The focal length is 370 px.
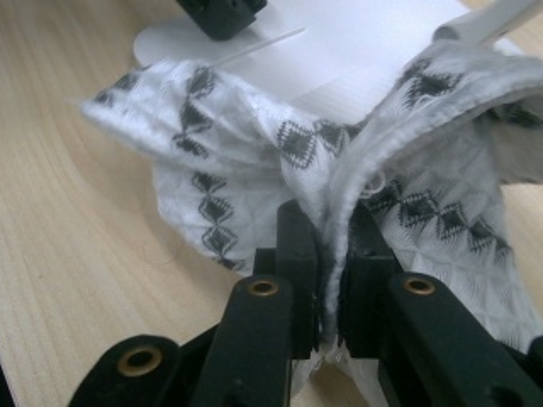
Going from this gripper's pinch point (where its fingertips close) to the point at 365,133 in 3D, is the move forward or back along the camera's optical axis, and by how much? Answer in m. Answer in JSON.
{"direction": "back", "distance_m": 0.027}

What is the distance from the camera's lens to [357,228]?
8.5cm

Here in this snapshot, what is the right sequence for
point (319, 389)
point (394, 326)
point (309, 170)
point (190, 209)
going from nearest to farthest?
point (394, 326) < point (309, 170) < point (190, 209) < point (319, 389)

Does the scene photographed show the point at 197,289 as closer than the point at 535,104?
No

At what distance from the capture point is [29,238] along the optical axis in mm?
145

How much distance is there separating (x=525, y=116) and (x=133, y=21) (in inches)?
7.48

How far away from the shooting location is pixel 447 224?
10.2cm

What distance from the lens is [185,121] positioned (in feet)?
0.324

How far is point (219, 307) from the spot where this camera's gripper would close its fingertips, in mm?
53

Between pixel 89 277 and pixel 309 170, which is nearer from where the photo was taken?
pixel 309 170

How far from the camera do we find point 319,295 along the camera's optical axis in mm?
84

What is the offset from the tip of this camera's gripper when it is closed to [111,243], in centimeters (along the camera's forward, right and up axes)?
(3.5, -7.6, -0.7)

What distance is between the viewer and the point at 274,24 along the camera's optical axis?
18.5cm

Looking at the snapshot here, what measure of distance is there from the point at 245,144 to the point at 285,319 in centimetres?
5.1

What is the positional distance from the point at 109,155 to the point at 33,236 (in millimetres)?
44

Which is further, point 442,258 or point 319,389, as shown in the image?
point 319,389

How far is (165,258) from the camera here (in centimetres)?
14.6

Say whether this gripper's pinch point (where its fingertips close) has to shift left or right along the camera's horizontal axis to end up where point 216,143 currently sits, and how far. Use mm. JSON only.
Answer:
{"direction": "left", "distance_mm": 28}

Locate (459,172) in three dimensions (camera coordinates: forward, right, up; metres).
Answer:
(0.097, 0.051, 0.008)

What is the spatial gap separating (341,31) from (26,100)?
6.06 inches

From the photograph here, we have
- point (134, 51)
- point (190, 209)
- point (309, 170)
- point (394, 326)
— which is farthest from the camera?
point (134, 51)

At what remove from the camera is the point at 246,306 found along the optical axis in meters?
0.065

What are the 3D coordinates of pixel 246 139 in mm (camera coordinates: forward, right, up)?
(96, -6, 16)

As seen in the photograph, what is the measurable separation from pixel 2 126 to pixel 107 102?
9.6 centimetres

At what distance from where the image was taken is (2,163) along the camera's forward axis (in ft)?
0.518

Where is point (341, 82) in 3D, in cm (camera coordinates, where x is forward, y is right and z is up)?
(16.7, 3.2, 5.6)
